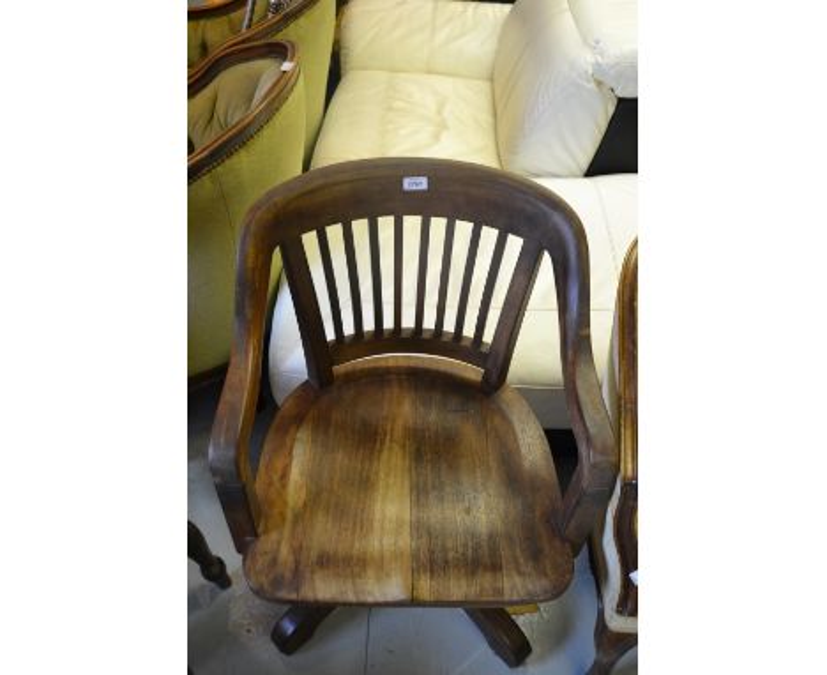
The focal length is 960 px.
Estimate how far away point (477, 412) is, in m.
1.655
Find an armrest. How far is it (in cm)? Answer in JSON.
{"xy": [584, 403], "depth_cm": 140.2}
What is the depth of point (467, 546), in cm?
146.1
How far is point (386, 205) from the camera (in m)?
1.545
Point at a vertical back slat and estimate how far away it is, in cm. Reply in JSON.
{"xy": [511, 315], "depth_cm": 159.8}
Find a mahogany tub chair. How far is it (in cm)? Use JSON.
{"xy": [234, 177], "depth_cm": 175.6}
